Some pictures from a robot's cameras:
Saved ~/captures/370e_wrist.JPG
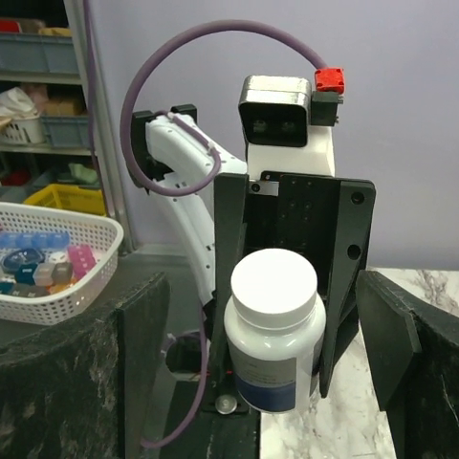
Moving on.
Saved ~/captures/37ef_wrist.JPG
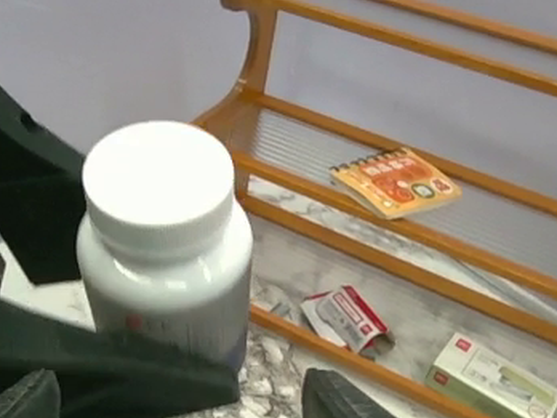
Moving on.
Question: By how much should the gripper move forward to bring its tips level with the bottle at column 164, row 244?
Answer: 1.1 inches

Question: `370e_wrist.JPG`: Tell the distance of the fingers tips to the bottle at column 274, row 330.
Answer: 1.1 inches

